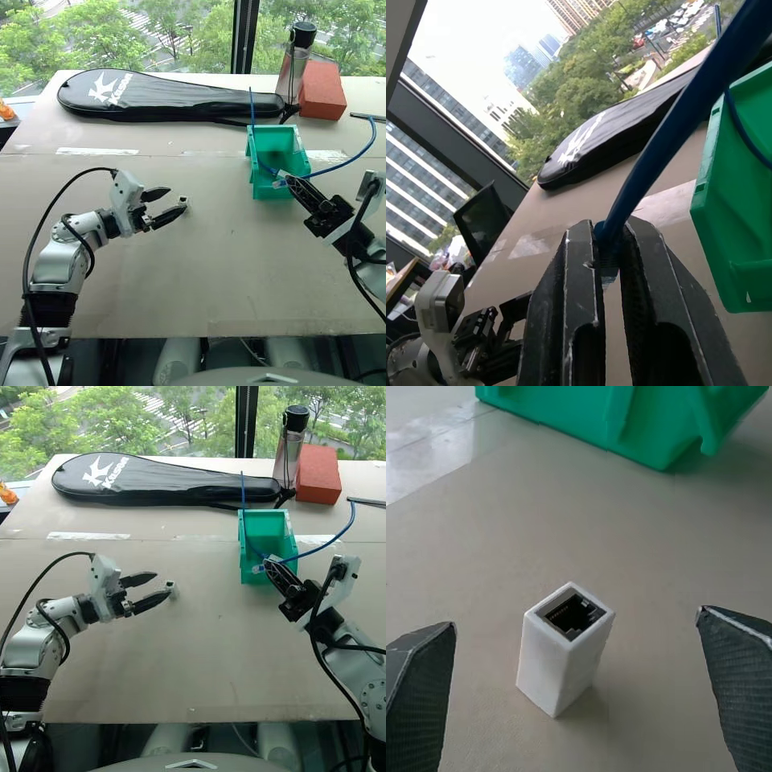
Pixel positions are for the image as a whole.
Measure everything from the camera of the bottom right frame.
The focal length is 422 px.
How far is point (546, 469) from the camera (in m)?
0.24
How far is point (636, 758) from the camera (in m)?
0.12
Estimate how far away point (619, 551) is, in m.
0.19
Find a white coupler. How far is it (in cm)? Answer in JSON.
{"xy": [563, 646], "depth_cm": 10.7}
